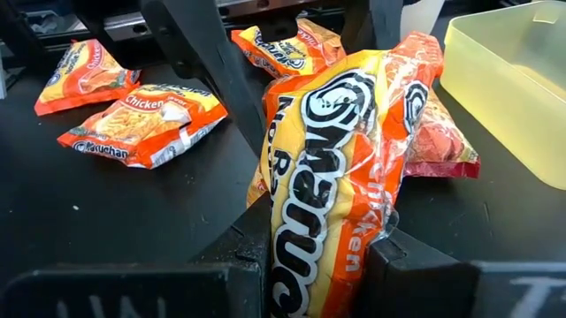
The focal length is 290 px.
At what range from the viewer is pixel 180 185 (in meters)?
0.261

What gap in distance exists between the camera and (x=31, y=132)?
339mm

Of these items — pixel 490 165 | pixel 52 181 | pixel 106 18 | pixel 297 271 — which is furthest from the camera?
pixel 52 181

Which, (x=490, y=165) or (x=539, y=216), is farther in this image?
(x=490, y=165)

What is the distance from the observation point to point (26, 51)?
1.455 ft

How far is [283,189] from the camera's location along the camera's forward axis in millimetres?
70

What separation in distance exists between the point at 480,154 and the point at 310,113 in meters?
0.250

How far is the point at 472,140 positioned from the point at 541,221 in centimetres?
8.7

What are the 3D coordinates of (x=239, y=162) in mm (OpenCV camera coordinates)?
(-40, 4, 275)

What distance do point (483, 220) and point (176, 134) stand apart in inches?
10.33

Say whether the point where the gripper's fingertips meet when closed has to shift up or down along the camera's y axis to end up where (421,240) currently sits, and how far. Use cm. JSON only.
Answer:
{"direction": "down", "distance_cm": 4.1}

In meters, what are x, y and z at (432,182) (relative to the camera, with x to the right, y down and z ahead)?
(0.126, 0.021, 0.238)

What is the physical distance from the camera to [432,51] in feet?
0.254

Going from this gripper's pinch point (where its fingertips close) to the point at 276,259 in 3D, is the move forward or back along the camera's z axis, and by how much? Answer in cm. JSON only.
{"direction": "back", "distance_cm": 3.9}

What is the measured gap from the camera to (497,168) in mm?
241

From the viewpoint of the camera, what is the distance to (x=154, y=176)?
0.894 feet

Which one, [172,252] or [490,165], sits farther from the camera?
[490,165]

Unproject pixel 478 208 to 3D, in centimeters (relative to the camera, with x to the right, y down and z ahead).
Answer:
(15.1, 3.9, 21.8)

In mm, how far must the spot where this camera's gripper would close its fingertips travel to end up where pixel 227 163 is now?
177

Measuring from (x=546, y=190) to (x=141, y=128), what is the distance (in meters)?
0.341

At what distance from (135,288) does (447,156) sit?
24.0cm

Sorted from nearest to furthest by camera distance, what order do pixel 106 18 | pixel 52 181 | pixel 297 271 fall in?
pixel 297 271 → pixel 106 18 → pixel 52 181

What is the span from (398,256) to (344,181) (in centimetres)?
1.9

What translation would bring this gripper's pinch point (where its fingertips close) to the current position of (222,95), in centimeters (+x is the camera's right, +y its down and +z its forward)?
(-3.4, -4.3, 0.6)

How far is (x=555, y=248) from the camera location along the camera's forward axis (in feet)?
0.631

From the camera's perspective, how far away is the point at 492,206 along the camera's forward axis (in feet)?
0.715

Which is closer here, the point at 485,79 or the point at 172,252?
the point at 172,252
